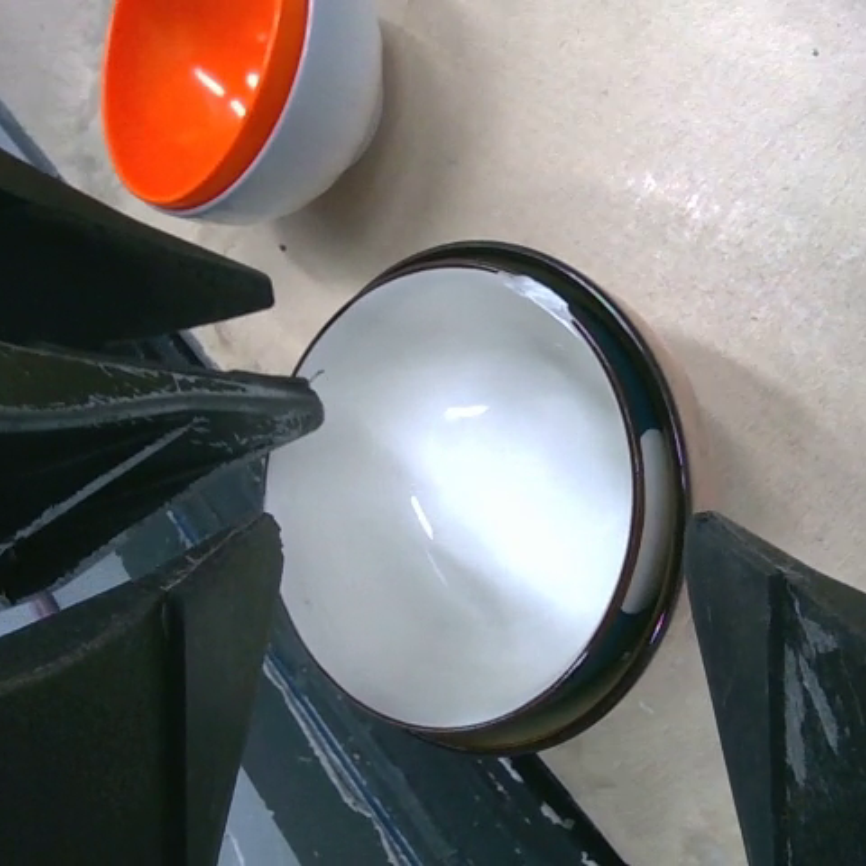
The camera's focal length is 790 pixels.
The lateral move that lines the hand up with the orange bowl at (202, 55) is 0.11 meters left.
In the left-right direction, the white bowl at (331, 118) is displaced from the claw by 0.05 meters left.
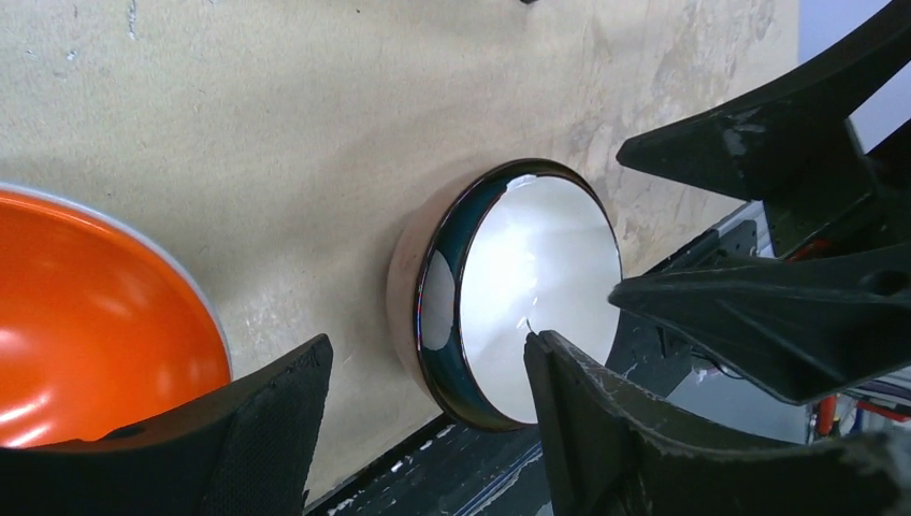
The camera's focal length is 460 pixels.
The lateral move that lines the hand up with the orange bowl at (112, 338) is 0.10 meters left.
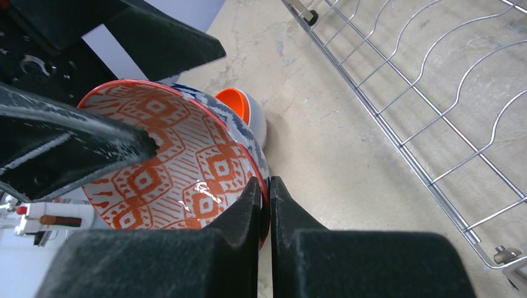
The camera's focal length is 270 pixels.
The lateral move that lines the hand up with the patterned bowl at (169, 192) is 0.06 meters left.
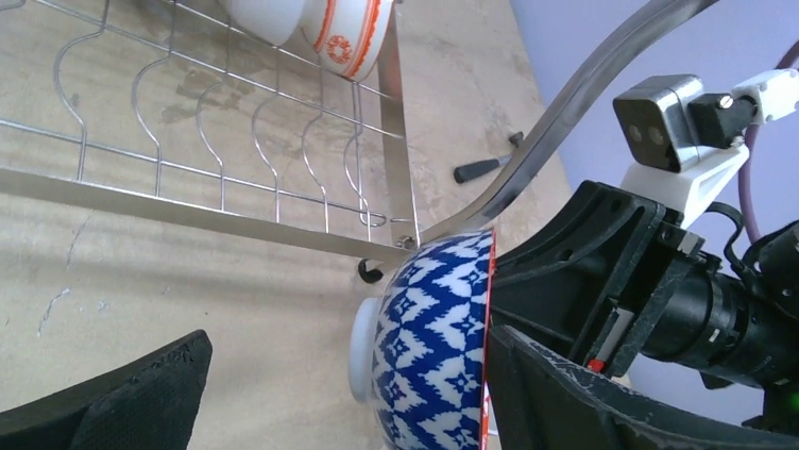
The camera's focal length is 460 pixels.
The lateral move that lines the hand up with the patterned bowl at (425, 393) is 0.02 meters right.
